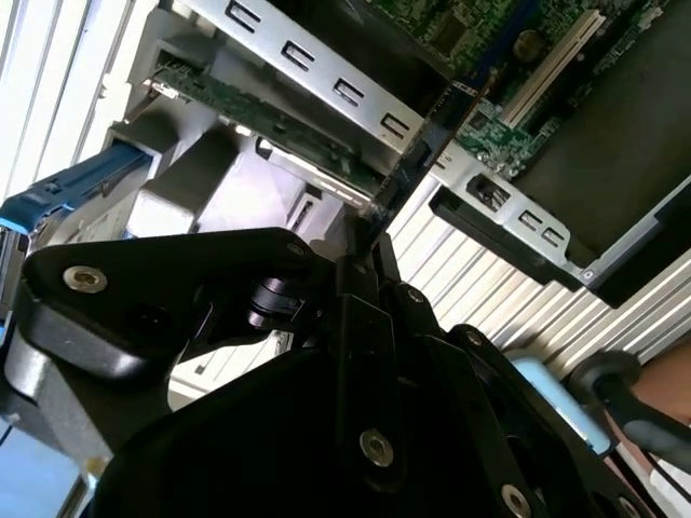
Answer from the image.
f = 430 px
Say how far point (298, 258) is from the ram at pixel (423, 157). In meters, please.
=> ~0.060 meters
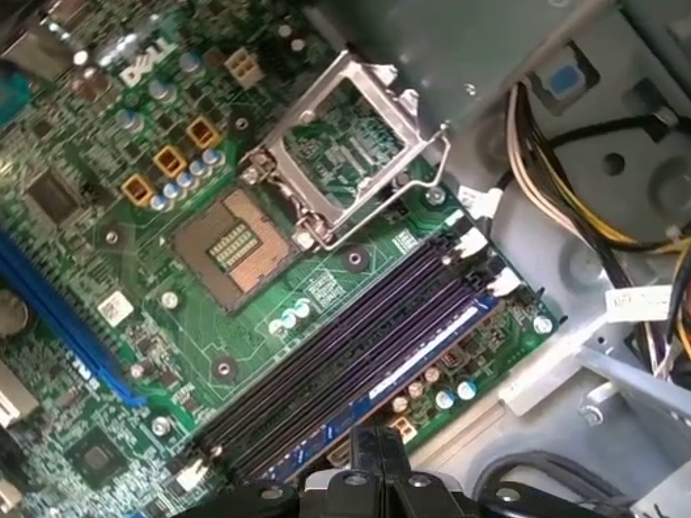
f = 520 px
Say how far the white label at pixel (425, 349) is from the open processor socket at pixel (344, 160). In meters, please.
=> ~0.086 meters
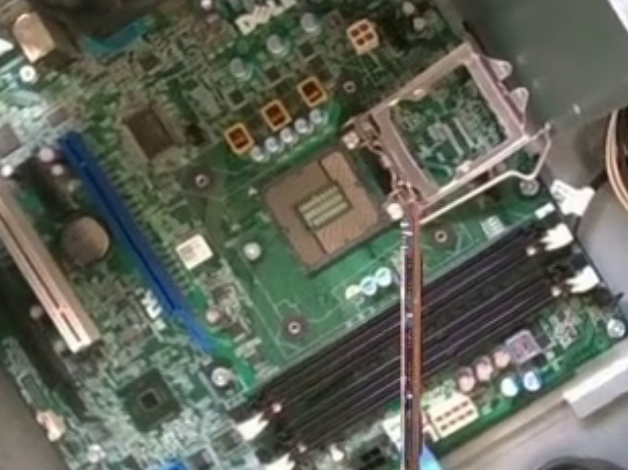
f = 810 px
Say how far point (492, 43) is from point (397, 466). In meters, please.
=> ~0.185 meters
